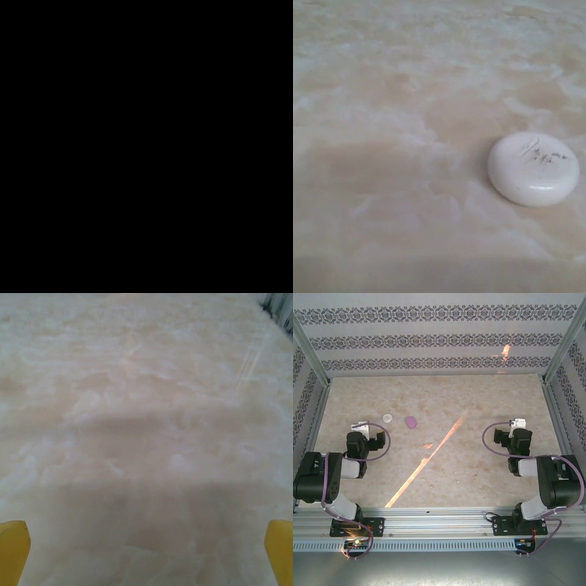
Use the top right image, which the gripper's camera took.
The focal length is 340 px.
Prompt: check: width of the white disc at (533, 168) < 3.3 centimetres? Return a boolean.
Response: false

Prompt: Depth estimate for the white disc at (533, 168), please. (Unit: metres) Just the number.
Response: 0.176

